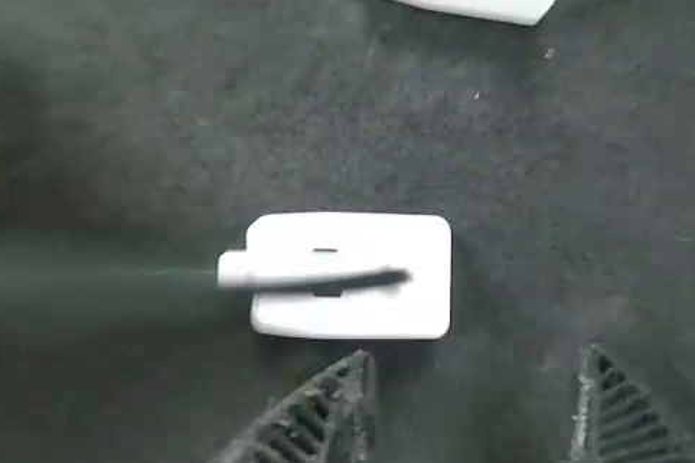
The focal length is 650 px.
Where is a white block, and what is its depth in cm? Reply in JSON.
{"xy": [374, 315], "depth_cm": 16.5}
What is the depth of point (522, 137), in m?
0.185
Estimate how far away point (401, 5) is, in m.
0.181
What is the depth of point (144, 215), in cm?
17.3
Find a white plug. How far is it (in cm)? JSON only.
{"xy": [351, 277], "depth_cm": 16.4}
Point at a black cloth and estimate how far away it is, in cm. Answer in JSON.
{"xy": [674, 142], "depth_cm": 19.1}
